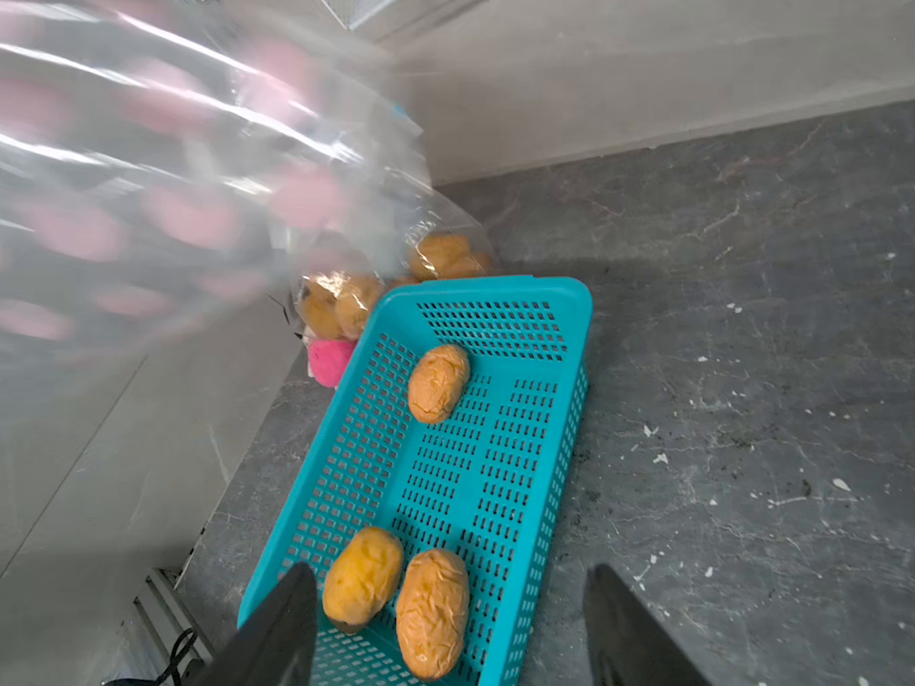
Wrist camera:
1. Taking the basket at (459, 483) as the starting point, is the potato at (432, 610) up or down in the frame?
down
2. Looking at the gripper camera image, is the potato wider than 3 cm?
Yes.
